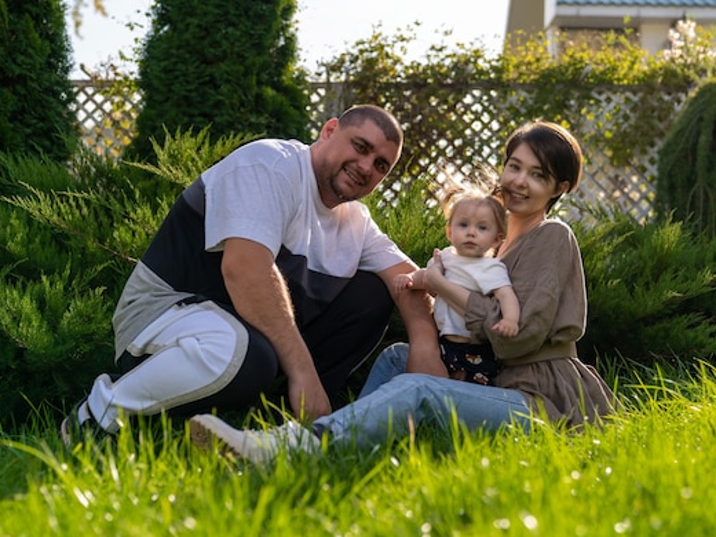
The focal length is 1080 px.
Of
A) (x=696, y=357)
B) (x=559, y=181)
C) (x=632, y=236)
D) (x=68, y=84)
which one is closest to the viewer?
(x=559, y=181)

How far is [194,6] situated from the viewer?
7.43 m

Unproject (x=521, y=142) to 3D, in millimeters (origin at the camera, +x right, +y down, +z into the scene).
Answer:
(560, -433, 3693)

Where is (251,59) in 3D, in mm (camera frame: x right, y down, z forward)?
(-738, -1443, 7480)

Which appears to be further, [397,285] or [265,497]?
[397,285]

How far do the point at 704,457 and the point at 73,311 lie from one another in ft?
7.89

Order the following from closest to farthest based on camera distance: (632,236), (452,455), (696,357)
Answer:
(452,455) → (696,357) → (632,236)

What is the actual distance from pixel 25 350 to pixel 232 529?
2.42 meters

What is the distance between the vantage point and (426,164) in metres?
9.12

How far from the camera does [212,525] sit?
2136 mm

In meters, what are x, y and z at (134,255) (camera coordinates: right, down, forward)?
(-0.94, -0.06, 4.57)

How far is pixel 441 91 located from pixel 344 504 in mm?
7072

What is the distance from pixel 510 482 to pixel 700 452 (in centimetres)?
56

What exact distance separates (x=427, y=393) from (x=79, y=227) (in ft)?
6.46

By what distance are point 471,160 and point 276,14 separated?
2280mm

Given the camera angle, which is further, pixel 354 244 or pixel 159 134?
pixel 159 134

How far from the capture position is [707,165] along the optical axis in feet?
23.4

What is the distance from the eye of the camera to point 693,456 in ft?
8.47

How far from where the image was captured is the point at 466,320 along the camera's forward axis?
3.53 meters

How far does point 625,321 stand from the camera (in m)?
4.73

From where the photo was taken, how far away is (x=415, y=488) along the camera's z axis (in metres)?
2.44

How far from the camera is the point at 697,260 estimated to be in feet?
17.0
